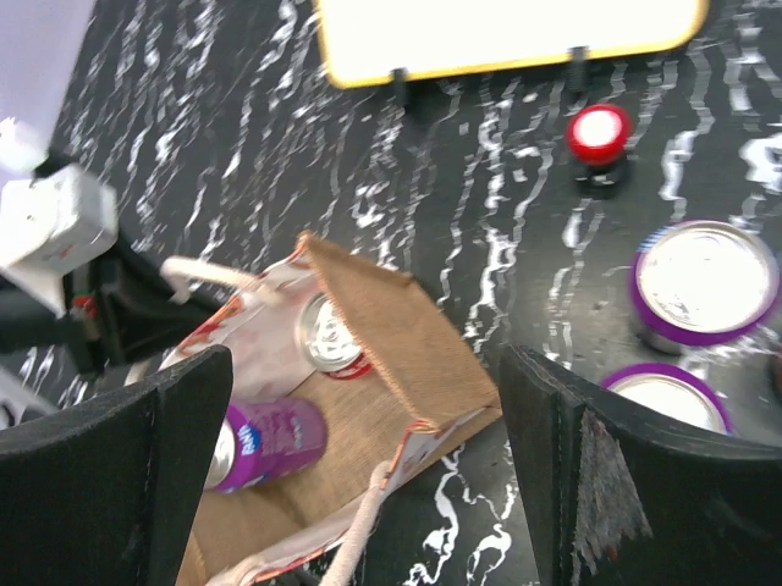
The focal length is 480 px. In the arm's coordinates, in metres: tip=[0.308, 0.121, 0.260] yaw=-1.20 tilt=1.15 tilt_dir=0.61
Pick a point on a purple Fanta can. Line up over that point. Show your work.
Purple Fanta can: pixel (270, 440)
Where the gripper would land: (520, 379)
Offset right in the image ≈ -0.169 m
Offset up in the image ≈ -0.044 m
Image right, in the arm's axes = (cos(yaw), sin(yaw)) = (cos(-1.20), sin(-1.20)) = (0.362, -0.932)
Image up, in the arm's axes = (-sin(yaw), cos(yaw)) = (0.932, 0.362)
Move = offset right * image right + offset up * image up = -0.169 * (0.362, -0.932) + (-0.044) * (0.932, 0.362) = (-0.102, 0.142) m
Goal = tip + move = (0.308, 0.121) + (-0.102, 0.142) = (0.206, 0.263) m
Distance to move = sqrt((-0.102)^2 + 0.142^2) = 0.175 m
Already lined up (within 0.02 m)? 0.175 >= 0.02, so no
